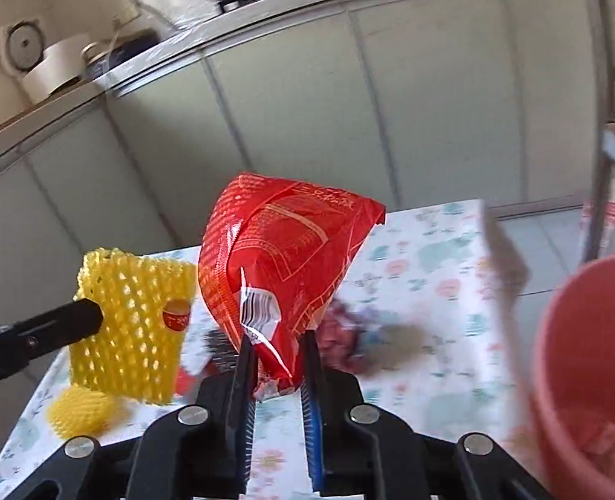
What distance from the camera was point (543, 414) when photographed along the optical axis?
184 millimetres

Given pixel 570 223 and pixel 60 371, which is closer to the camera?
pixel 60 371

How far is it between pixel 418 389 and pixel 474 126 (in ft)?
2.73

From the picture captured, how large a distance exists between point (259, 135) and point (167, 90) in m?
0.30

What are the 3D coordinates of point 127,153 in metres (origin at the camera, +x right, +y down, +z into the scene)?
(-0.571, -0.313, 1.067)

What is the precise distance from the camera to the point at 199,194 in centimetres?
114.1

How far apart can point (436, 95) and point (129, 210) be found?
3.090 feet

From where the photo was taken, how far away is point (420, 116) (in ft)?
2.90

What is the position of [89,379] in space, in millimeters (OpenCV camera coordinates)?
(-102, 62, 147)

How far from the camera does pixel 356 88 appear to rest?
86.8 cm

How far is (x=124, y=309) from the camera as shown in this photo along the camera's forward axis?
16.1 cm

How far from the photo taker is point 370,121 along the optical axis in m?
0.92

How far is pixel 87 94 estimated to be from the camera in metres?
0.88

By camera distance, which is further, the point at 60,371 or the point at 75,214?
the point at 75,214

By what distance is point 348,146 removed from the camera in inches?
38.12

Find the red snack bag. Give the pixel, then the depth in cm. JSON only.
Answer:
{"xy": [282, 261], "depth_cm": 11.7}

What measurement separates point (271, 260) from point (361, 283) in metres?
0.25

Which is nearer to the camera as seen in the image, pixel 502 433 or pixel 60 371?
pixel 502 433
